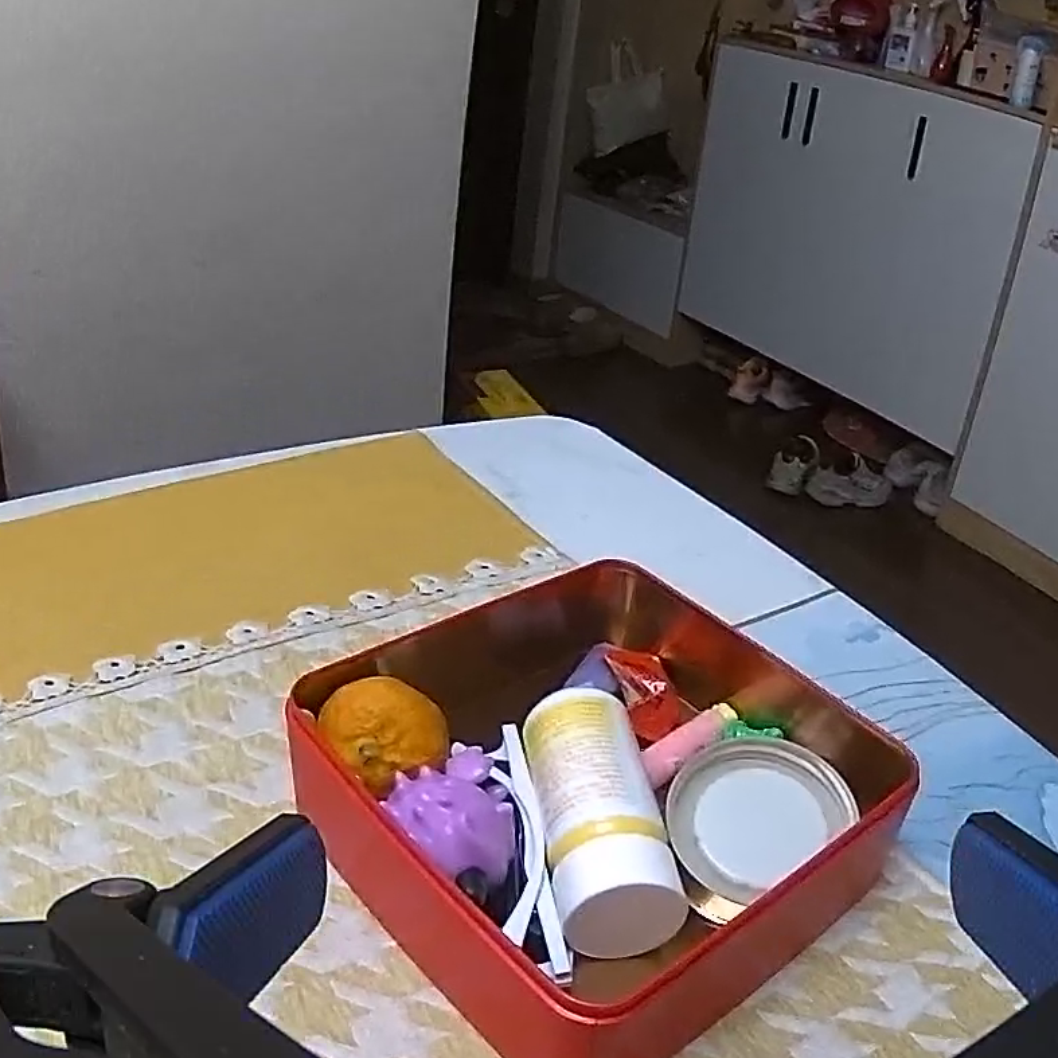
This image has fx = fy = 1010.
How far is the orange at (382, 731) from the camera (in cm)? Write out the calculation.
Actual size ≈ 4.1 cm
Endpoints: (345, 765), (424, 694)
Size in the image = √((424 - 345)² + (765 - 694)²) = 106 px
Distance = focal length · actual size / size in the image = 1010 · 4.1 / 106 = 39.1 cm
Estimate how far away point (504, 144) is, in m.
3.032
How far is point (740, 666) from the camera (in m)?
0.444
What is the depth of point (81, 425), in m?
1.169
